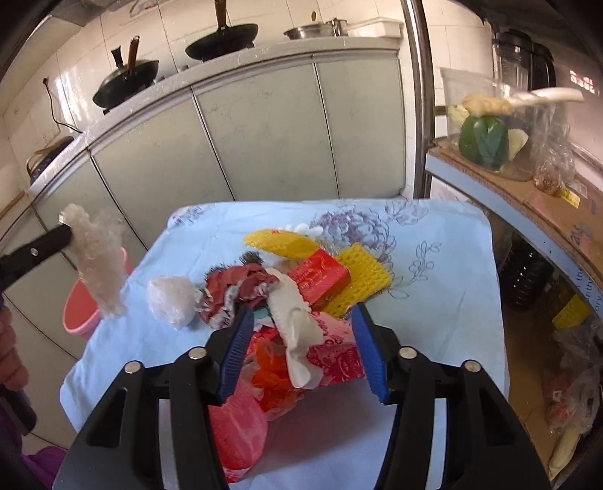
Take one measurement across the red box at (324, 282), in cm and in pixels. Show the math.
Real size ≈ 4.2 cm
Edge pixels: (305, 260), (335, 296)
Size in the image = √((335 − 305)² + (296 − 260)²) = 47 px
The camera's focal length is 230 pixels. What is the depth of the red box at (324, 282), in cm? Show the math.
Depth = focal length × real size ÷ size in the image = 230 × 4.2 ÷ 47 = 20.6 cm
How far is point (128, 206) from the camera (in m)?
0.625
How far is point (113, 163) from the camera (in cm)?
52.1
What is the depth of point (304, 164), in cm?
80.3
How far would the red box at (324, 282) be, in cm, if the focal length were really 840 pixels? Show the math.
Depth = focal length × real size ÷ size in the image = 840 × 4.2 ÷ 47 = 75.1 cm
